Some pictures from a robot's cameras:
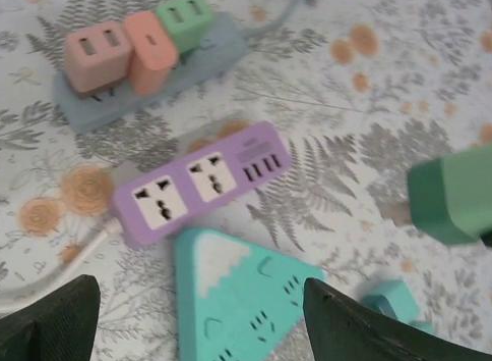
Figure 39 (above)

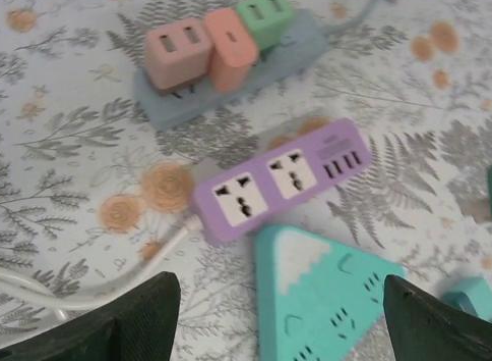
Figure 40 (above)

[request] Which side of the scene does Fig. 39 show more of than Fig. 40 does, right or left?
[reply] Right.
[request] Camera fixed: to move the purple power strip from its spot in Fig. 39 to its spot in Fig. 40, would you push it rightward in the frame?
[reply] Yes.
